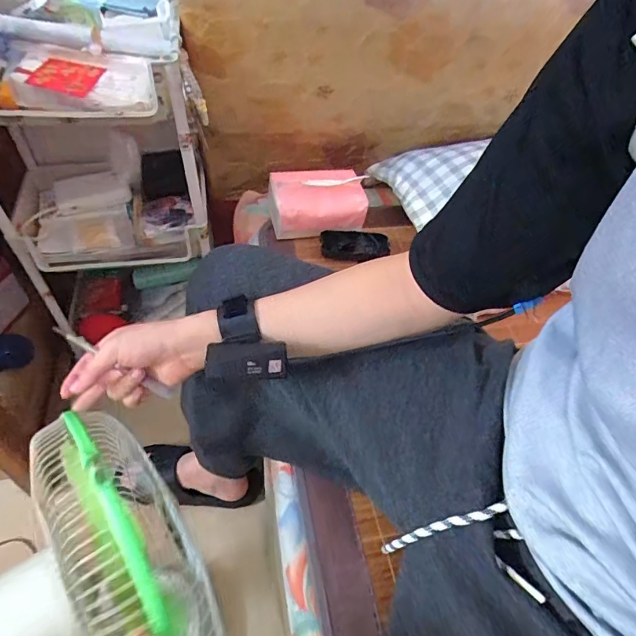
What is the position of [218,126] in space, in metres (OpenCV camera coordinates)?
(-0.154, -0.297, 0.705)

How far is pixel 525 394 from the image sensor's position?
1.207 feet

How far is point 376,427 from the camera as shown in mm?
423

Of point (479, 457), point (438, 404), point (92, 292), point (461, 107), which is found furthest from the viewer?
point (92, 292)

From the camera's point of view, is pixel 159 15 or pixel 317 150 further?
pixel 317 150

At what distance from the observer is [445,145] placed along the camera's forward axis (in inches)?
32.23

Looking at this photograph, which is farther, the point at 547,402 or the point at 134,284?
the point at 134,284

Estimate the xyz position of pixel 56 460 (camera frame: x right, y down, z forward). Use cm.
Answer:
(-26.0, 14.2, 45.2)

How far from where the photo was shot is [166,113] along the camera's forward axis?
0.59m

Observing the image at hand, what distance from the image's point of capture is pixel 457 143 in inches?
32.41

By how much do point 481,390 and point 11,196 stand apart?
2.742 ft

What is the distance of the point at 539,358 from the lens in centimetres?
37.4

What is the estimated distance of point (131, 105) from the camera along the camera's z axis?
55.8cm

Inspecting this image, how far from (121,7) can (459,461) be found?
2.308 ft

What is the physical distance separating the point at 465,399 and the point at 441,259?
0.460 feet

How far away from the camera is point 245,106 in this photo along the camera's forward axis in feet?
2.28

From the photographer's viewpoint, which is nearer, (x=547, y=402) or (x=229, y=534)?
(x=547, y=402)

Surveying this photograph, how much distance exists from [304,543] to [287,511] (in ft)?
0.12

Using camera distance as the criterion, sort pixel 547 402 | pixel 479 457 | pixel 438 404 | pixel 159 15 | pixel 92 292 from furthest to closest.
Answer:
1. pixel 92 292
2. pixel 159 15
3. pixel 438 404
4. pixel 479 457
5. pixel 547 402

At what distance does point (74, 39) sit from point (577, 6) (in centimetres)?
72.3

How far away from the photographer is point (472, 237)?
0.35 metres

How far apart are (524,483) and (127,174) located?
77.4 cm

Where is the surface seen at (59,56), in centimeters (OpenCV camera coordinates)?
(-32.4, -32.9, 57.1)
